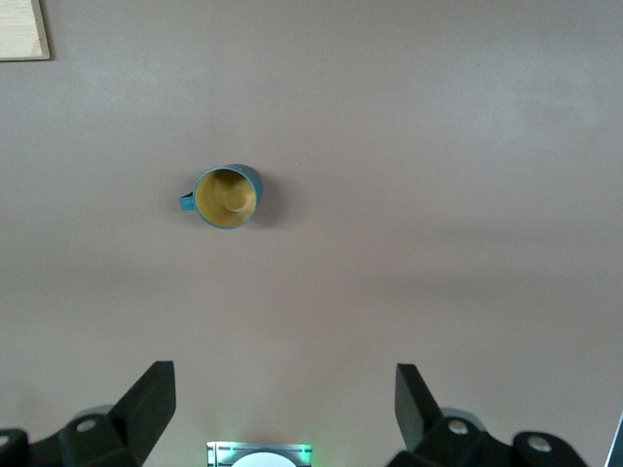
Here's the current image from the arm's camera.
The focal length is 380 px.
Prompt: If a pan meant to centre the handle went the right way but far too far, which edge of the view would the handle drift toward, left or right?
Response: Right.

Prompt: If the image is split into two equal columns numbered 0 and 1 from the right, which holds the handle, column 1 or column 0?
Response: Column 1.

